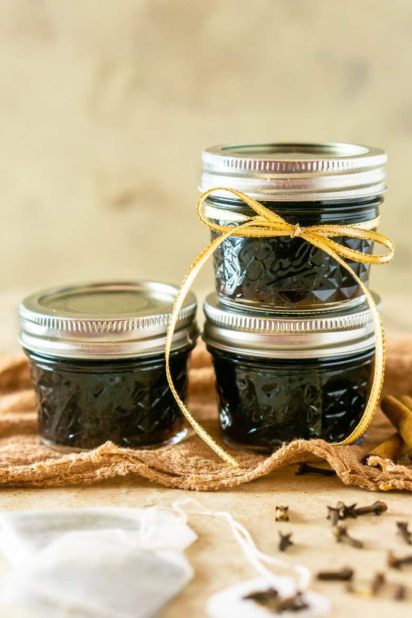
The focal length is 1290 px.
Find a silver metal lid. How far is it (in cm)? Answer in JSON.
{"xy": [296, 170], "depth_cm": 50.1}
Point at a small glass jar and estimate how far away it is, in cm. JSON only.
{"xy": [302, 204], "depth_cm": 50.3}
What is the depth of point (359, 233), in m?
0.511
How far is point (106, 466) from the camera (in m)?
0.505
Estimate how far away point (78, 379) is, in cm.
52.6
